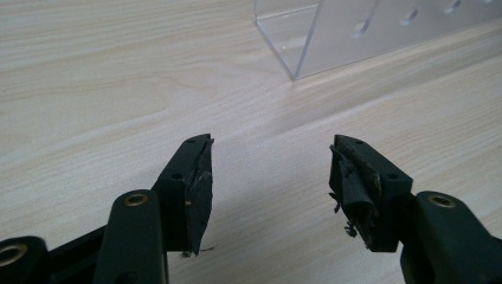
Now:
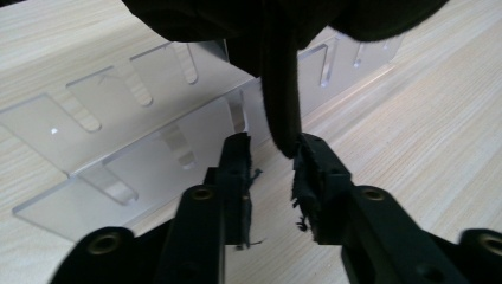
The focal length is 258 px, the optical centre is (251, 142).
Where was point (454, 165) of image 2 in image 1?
out of view
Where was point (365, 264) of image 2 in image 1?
on the gripper
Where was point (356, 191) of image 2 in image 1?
on the gripper
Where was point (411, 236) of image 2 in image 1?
on the gripper
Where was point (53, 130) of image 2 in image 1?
out of view
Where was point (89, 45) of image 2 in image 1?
out of view
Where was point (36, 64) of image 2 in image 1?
out of view
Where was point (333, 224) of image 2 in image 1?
on the gripper
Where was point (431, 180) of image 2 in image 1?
out of view
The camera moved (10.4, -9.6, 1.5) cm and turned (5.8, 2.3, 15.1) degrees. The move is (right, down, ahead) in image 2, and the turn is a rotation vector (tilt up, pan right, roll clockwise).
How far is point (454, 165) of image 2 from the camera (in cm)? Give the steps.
Same point in image 1: out of view, so can't triangulate
Estimated depth ≈ 19.4 cm
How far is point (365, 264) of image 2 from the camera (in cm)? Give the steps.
Same point in image 1: it moves with the camera, so can't triangulate
Estimated depth ≈ 6.7 cm
